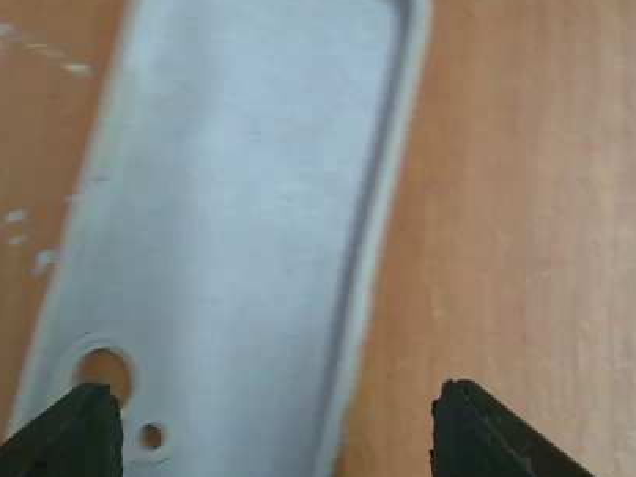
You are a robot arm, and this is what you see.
In this image, the depth of the case located at (x=244, y=225) is roughly one hundred fifty-eight millimetres.
In this image, the depth of the spot at pixel (x=71, y=425) is roughly seventy-six millimetres.
In this image, the depth of the spot at pixel (x=112, y=271) is roughly one hundred fifty-nine millimetres.
In this image, the depth of the spot at pixel (x=561, y=205) is roughly one hundred fifty-one millimetres.
